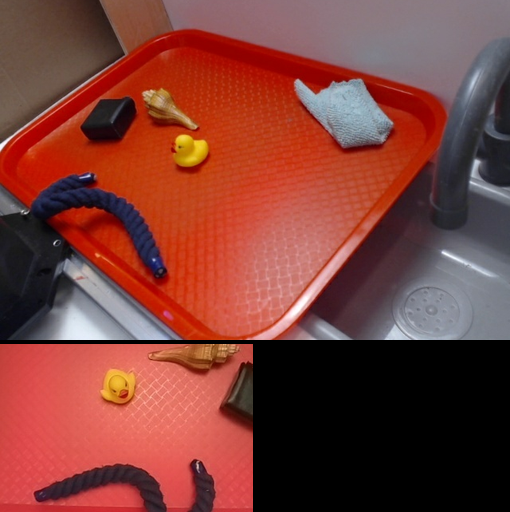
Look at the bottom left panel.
Estimate the camera's range to the tan spiral seashell at <199, 352>. Round it. 11 in
Does the width of the yellow duck at <117, 385> exceed 2 in? (Y/N) N
Camera distance of the yellow duck at <117, 385>? Round it. 11 in
